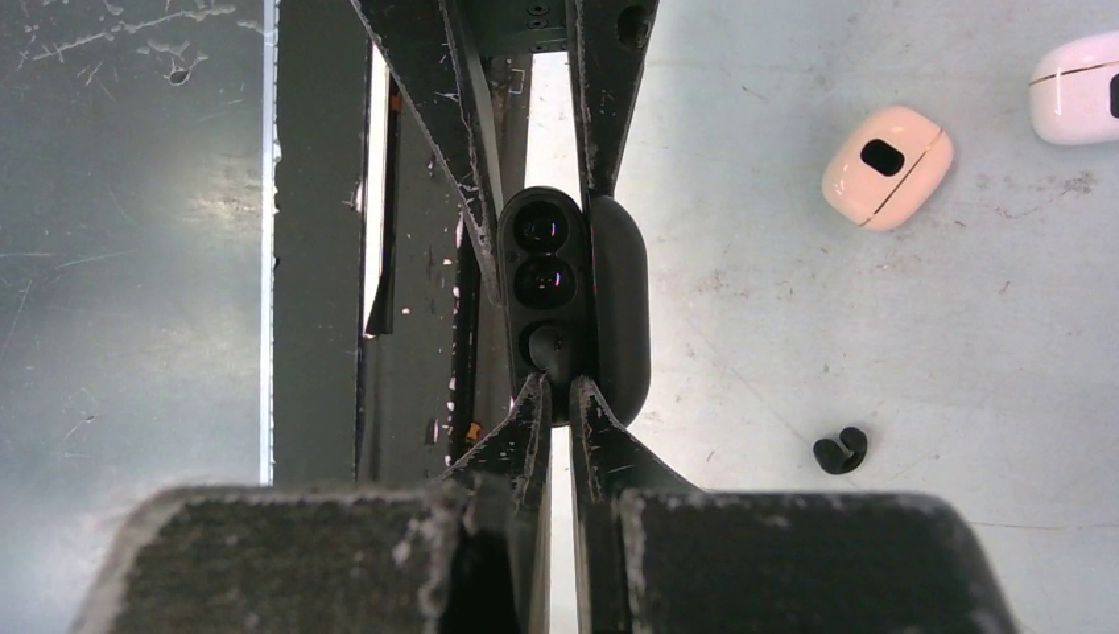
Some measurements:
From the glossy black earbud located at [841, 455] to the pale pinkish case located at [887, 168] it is 140 millimetres.
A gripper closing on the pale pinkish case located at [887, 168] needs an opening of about 44 millimetres.
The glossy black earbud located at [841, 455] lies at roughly 286 millimetres from the camera.
